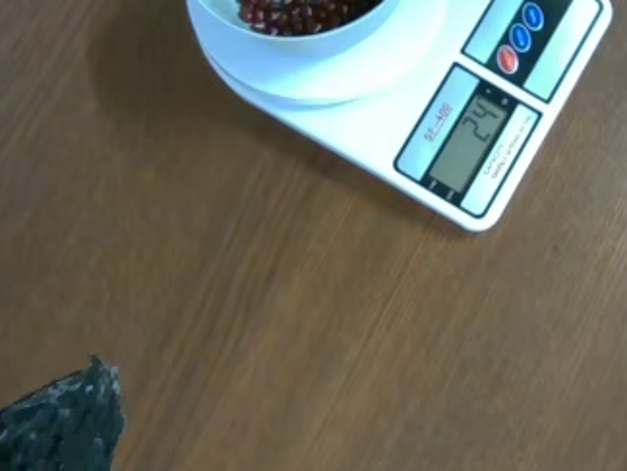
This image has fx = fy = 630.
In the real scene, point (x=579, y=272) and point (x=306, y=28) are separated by 194 mm, point to point.
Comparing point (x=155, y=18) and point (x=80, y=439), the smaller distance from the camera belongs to point (x=80, y=439).
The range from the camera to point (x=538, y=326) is 323 mm.
